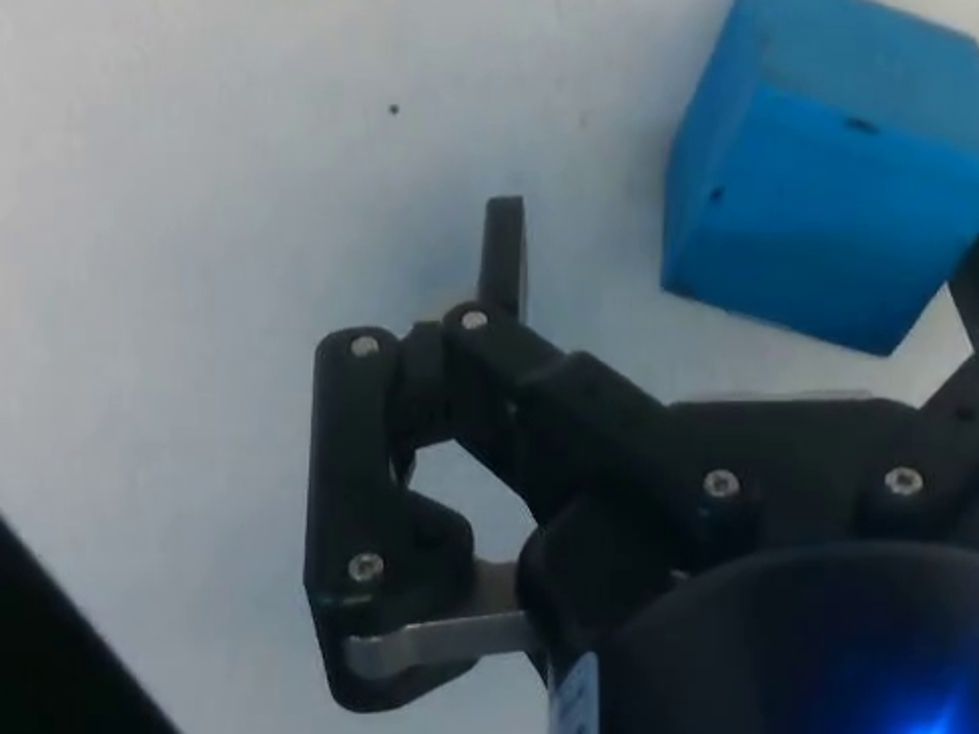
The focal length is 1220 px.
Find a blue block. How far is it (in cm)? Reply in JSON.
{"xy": [841, 151], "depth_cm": 19.7}
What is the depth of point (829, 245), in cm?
21.0
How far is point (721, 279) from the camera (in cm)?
22.1
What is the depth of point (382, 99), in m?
0.273
